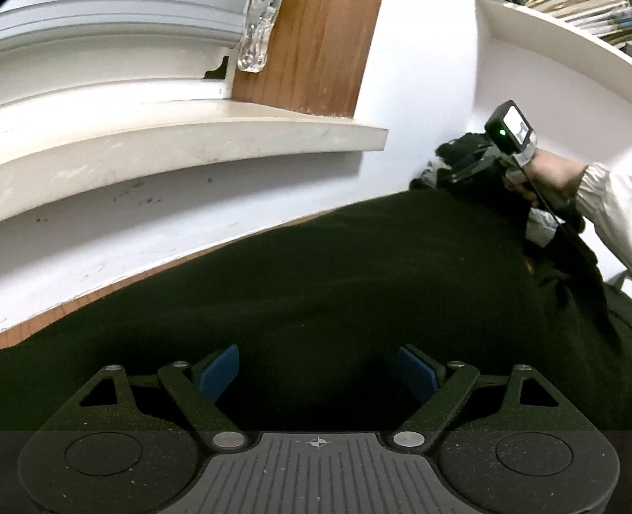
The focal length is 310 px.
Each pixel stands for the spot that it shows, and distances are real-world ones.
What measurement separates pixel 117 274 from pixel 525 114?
2.899 ft

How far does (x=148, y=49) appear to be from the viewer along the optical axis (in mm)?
192

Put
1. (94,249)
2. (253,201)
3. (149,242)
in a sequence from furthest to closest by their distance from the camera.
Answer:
(253,201) → (149,242) → (94,249)

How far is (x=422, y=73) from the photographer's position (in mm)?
395

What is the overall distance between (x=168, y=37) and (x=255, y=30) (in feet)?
0.255

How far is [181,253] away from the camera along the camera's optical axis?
0.228 m

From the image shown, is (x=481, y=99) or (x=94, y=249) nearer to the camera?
(x=94, y=249)

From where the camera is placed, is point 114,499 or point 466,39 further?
point 466,39

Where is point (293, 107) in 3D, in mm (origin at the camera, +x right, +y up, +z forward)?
(-21, 133, 252)

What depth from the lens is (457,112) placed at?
581 millimetres

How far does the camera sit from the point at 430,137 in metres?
0.521

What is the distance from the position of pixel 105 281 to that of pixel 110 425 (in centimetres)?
16.2

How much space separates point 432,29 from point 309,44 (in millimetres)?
284

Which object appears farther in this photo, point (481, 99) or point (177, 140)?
point (481, 99)

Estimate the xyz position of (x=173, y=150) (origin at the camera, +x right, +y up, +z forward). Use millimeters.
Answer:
(-76, 58, 145)

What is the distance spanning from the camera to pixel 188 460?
49mm

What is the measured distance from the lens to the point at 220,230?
252 mm

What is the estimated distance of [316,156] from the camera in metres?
0.305

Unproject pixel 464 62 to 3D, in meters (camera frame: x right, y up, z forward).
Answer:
(0.306, 0.413, 0.495)

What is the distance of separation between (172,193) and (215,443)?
0.185 m

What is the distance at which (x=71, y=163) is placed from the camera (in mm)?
102

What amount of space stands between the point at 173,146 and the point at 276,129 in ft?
0.251

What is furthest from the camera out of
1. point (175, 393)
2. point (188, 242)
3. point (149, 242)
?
point (188, 242)
